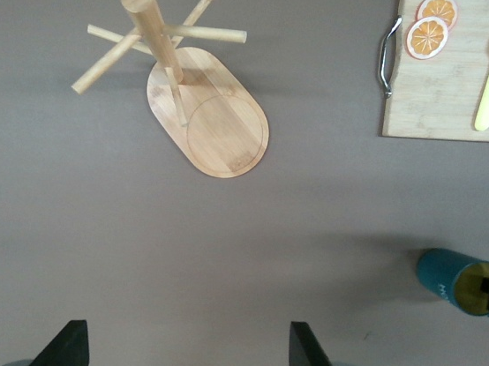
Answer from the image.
<question>Should the arm shift up or down, in the image from its camera, to be aimed at the post seen at column 143, row 10?</question>
<answer>Up</answer>
<question>Forward gap along the gripper's axis between gripper tips and the post seen at column 143, row 10 (centimeters)?</question>
<answer>Roughly 11.1 centimetres</answer>
<question>What direction, left or right, puts the gripper in line with the post seen at column 143, row 10?</question>
<answer>Left</answer>
